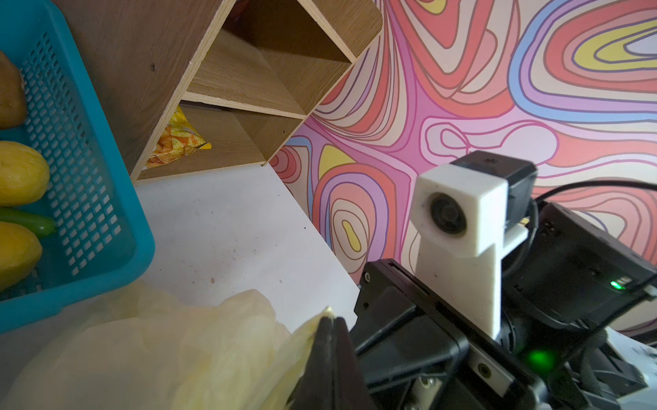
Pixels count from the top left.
Q1. Range to the spot at [104, 167] (cm)? Leave out the unit.
A1. 21.7

Q2. Could you work out the distance between the spot at [104, 167] and the spot at [467, 65] (cm)? Leave out the unit.
A2. 61.6

Q3. Estimate the camera's range to the spot at [537, 126]. (Unit: cm) Leave out the unit.
A3. 46.3

Q4. Distance of the spot at [467, 65] from the lens (cm)? Leave out the unit.
A4. 48.3

Q5. Is the spot at [332, 360] nearer to the camera than the spot at [425, 303], or the other way round?
A5. spot at [332, 360]

